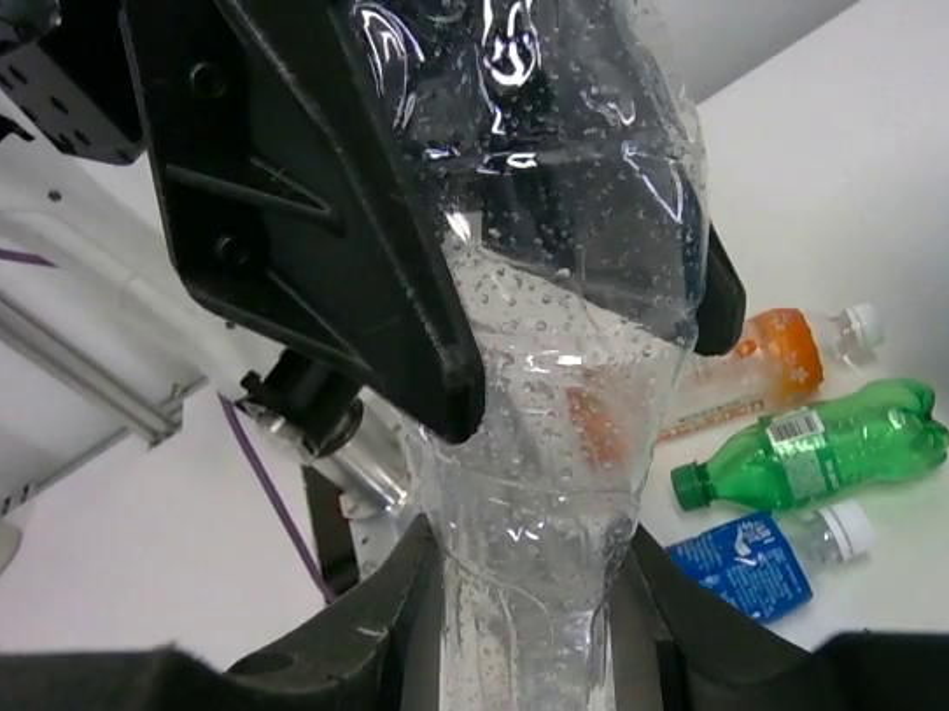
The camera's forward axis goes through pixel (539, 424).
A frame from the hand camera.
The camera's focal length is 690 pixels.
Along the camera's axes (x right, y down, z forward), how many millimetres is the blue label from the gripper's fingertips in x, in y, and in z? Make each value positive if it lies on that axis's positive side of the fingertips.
(111, 49, 220)
